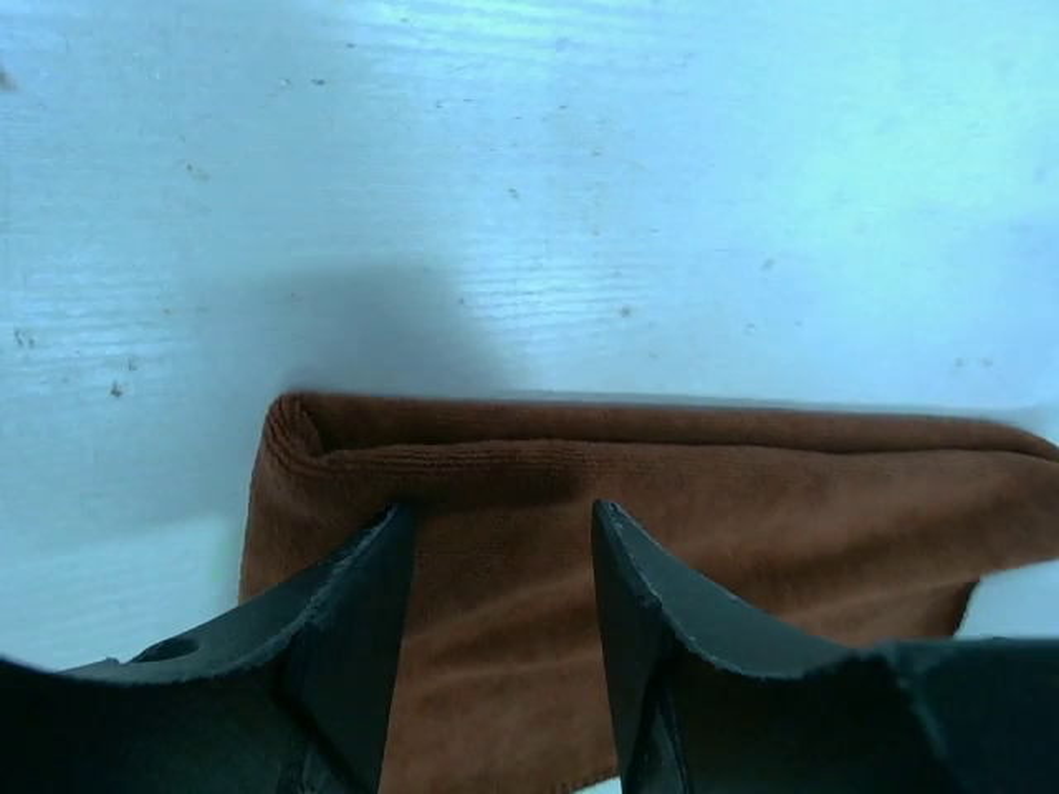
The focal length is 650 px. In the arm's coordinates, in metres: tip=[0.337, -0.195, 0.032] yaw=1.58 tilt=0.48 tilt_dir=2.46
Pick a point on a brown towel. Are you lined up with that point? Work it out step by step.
Brown towel: pixel (857, 528)
Going straight down, the gripper lands at: (498, 495)
Offset right in the picture ≈ 0.128 m
Offset up in the picture ≈ -0.046 m
Picture right, in the arm's axes = (cos(yaw), sin(yaw)) = (cos(1.58), sin(1.58)) = (-0.009, 1.000)
Picture up, in the arm's axes = (-sin(yaw), cos(yaw)) = (-1.000, -0.009)
Move = offset right × picture right + offset up × picture up = 0.128 × (-0.009, 1.000) + (-0.046) × (-1.000, -0.009) = (0.045, 0.128) m
Goal = tip + move = (0.337, -0.195) + (0.045, 0.128) = (0.382, -0.067) m
Distance to move = √(0.045² + 0.128²) = 0.136 m
Lined up (within 0.02 m)? 0.136 ≥ 0.02, so no
